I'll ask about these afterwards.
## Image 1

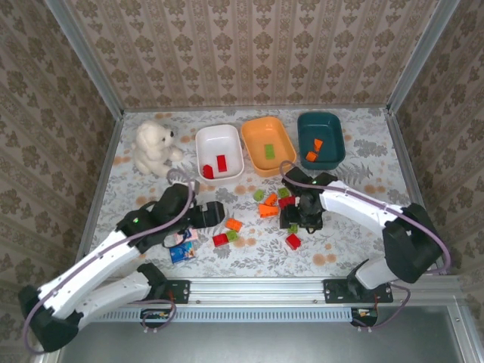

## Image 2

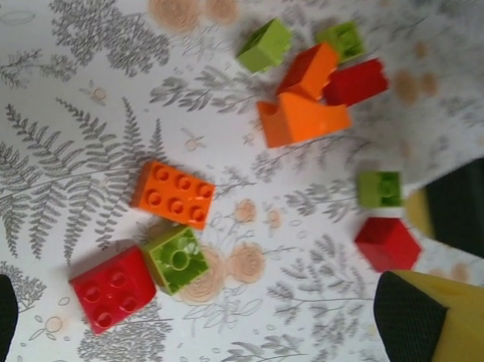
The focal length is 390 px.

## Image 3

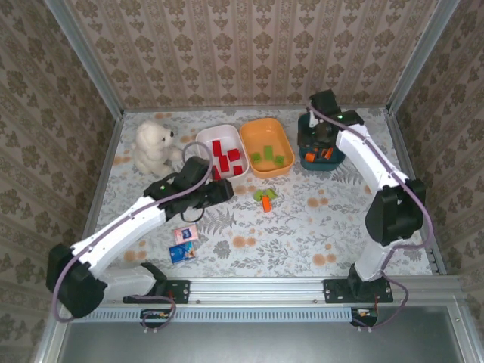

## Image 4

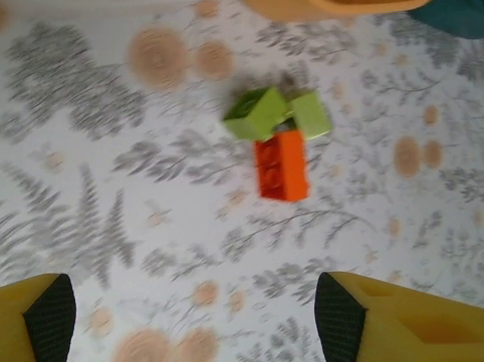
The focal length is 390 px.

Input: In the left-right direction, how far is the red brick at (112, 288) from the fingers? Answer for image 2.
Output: My estimate is 0.046 m to the left.
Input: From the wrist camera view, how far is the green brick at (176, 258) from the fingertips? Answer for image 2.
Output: 0.162 m in a straight line.
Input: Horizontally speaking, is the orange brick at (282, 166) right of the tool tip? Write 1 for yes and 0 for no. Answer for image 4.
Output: 1
